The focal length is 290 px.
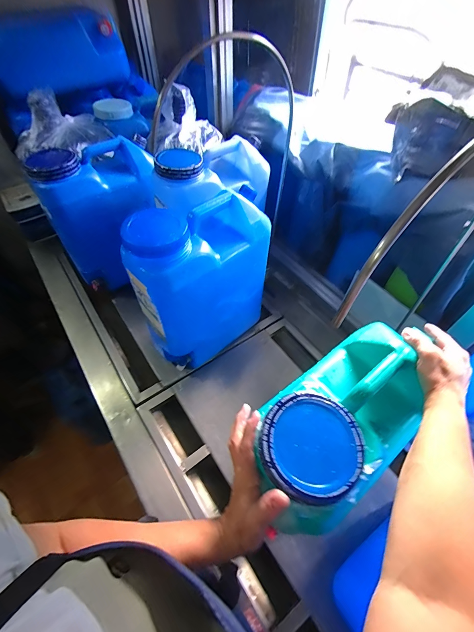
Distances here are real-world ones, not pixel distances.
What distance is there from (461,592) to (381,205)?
0.720 metres

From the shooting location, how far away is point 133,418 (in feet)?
2.569

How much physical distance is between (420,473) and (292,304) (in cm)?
69.4

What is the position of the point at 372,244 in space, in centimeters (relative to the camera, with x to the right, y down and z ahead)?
(36.6, -19.3, 79.1)

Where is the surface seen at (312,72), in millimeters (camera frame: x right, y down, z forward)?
(285, -917, 1102)

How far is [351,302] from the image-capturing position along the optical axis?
283 mm

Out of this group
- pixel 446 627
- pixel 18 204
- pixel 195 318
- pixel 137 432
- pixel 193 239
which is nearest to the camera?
pixel 446 627

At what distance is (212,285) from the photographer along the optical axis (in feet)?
2.020

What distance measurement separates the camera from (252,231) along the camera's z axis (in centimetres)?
65.2

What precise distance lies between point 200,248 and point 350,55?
1.086 m

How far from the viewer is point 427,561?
238 mm

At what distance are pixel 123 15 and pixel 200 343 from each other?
1.388 m

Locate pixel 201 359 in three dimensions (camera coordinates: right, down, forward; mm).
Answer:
(-101, 126, 840)

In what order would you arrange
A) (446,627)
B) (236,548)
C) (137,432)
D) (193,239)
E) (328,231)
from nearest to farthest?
(446,627)
(236,548)
(193,239)
(137,432)
(328,231)

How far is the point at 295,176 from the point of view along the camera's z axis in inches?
36.79

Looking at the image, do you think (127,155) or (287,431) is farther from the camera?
(127,155)

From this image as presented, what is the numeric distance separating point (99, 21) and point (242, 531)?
4.704 feet

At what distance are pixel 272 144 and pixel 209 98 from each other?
0.932ft

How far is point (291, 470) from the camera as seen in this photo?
1.062ft

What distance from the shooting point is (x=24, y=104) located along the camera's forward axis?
902 mm

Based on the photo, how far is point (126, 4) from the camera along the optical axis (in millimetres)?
1150

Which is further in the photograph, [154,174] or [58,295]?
[58,295]
